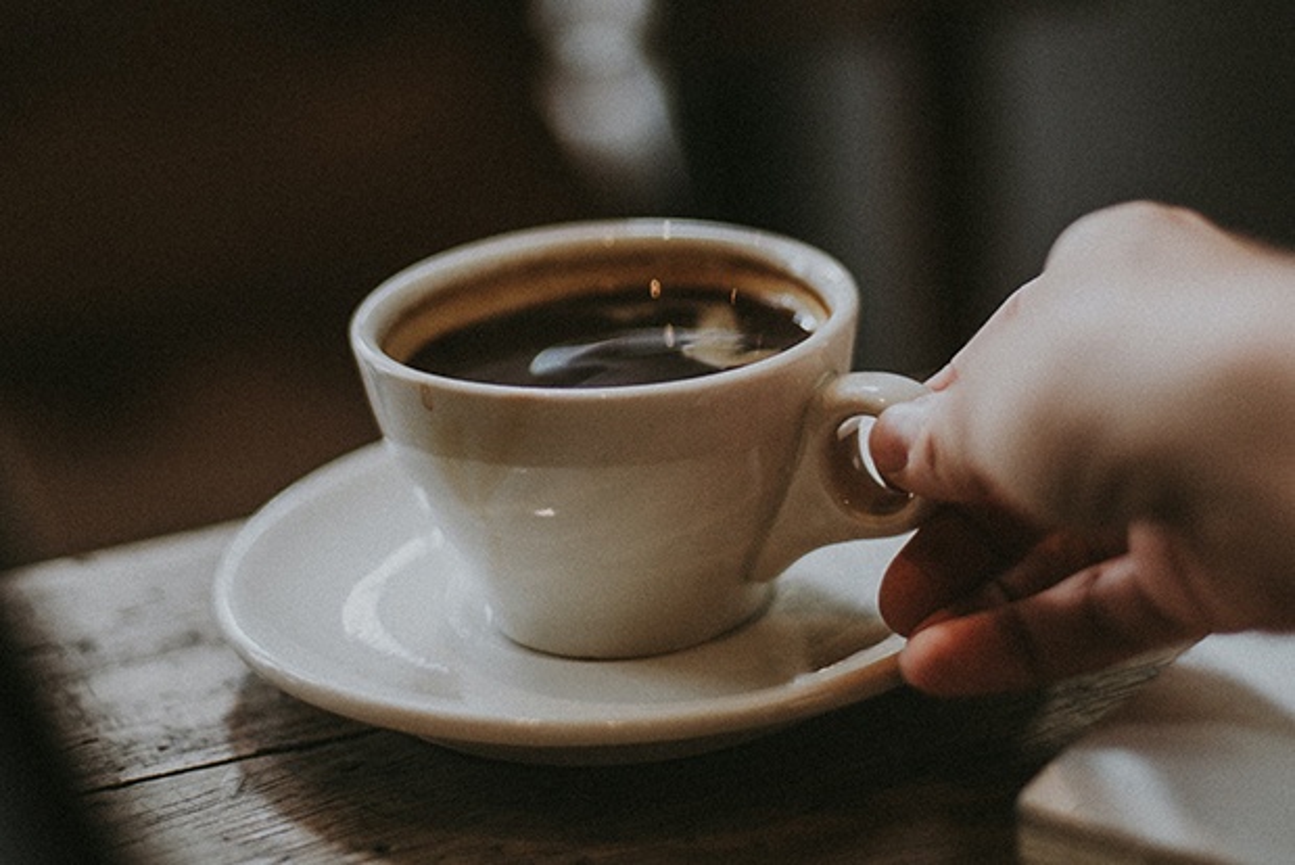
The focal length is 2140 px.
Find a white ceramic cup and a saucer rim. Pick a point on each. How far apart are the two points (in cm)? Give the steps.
White ceramic cup: at (631, 454), depth ≈ 39.2 cm
Saucer rim: at (527, 732), depth ≈ 37.3 cm
Gap across the image ≈ 5.1 cm
Depth gap = 39.2 - 37.3 = 1.9 cm
Straight-line distance = √(gap across the image² + depth gap²) = √(5.1² + 1.9²) = 5.4 cm
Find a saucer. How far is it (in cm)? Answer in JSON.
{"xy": [502, 696], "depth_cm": 40.1}
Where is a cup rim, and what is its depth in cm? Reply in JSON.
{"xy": [608, 235], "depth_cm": 47.4}
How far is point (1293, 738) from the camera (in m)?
0.356
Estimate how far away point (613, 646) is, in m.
0.419
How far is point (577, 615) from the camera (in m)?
0.415
